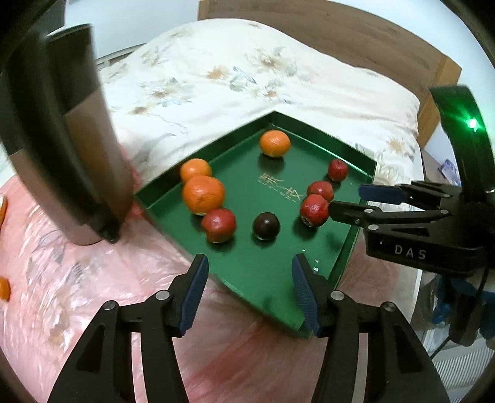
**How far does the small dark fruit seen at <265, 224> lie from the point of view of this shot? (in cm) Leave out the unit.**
18.2

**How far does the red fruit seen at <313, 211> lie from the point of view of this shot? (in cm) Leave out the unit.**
19.2

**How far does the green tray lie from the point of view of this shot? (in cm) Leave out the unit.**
17.8

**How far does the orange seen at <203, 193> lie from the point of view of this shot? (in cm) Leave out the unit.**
18.3

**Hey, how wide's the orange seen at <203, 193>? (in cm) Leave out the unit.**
4.3

